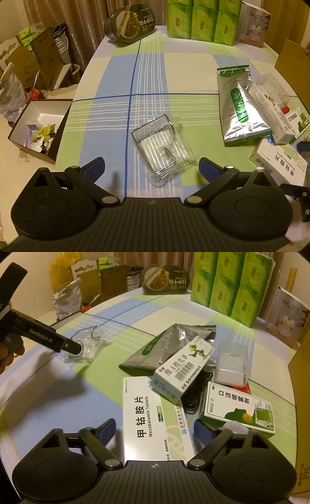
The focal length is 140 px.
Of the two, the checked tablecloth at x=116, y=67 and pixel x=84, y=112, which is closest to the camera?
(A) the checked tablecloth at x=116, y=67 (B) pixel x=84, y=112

(B) pixel x=84, y=112

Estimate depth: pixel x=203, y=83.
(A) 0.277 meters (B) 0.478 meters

(A) 0.277 meters

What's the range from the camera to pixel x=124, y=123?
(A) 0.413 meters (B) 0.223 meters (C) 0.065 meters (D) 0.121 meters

(B) 0.223 meters

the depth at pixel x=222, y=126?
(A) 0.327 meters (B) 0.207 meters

(B) 0.207 meters

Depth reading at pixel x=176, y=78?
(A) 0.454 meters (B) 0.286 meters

(B) 0.286 meters

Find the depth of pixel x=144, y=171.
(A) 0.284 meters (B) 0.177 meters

(B) 0.177 meters

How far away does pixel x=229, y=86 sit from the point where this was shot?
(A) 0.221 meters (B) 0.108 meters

(A) 0.221 meters

